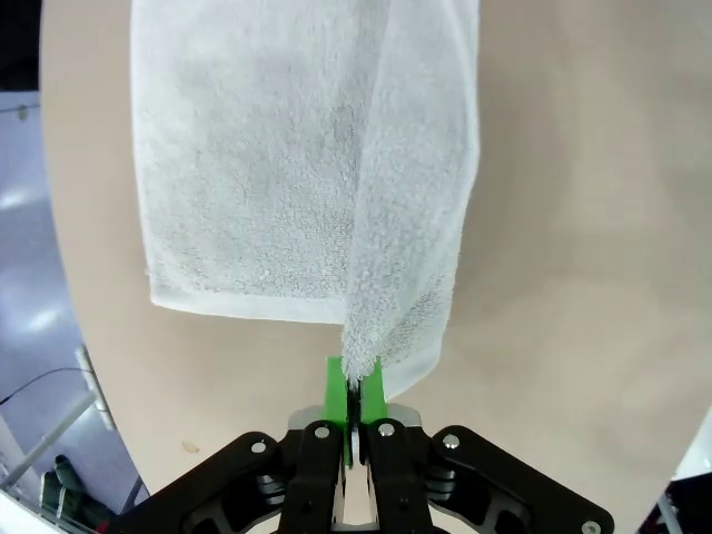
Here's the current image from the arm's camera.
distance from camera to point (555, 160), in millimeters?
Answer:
Roughly 212 mm.
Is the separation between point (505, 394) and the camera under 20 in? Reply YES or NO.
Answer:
YES
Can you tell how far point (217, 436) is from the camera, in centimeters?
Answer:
34.3 cm or so.
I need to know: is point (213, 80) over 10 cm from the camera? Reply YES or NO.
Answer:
YES
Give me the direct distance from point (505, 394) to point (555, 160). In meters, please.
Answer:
Just about 0.168 m.
